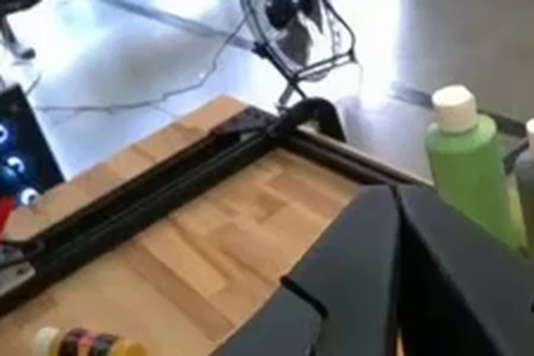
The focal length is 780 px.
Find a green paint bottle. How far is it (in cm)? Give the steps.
Pixel: (463, 148)
Opposite edges: (432, 177), (502, 163)
Apparent span = sqrt((502 - 432)^2 + (177 - 163)^2) = 71 px
Physical span ≈ 4.8 cm
Distance from the camera = focal length * physical span / apparent span = 780 * 4.8 / 71 = 52.7 cm
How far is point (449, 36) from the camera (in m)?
3.000
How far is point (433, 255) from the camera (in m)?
0.082
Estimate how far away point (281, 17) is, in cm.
269.8
